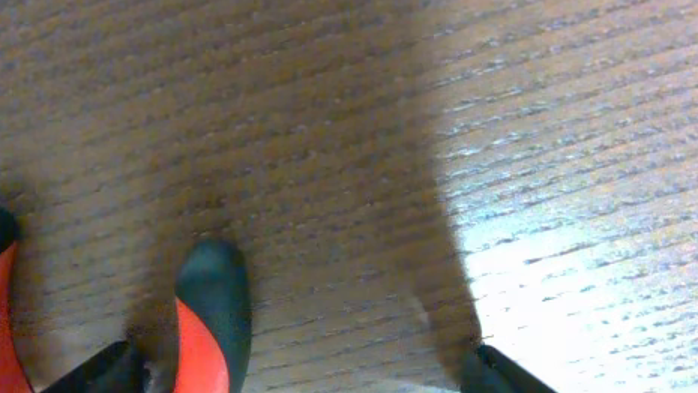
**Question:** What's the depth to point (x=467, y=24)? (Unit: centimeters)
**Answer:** 8.0 cm

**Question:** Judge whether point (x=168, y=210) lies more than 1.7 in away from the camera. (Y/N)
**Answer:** Y

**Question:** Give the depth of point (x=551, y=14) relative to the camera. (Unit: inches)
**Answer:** 3.2 in

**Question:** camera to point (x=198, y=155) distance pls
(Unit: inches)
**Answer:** 3.3 in

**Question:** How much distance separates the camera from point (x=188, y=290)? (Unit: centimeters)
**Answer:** 8.3 cm

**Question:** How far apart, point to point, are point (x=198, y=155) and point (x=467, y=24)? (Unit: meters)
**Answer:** 0.049 m

